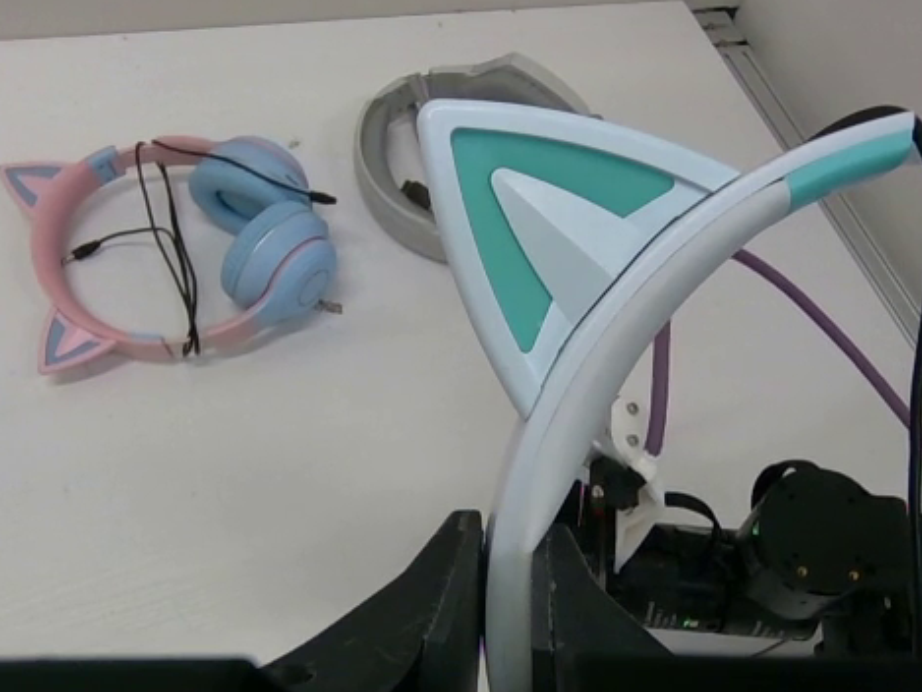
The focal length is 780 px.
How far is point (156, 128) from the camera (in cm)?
63.6
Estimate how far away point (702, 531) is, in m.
0.404
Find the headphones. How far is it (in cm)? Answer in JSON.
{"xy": [250, 185], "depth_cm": 55.6}
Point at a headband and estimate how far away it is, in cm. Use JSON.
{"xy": [512, 77], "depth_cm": 65.6}
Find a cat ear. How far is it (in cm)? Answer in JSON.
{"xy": [71, 346], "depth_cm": 52.0}
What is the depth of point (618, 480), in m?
0.344
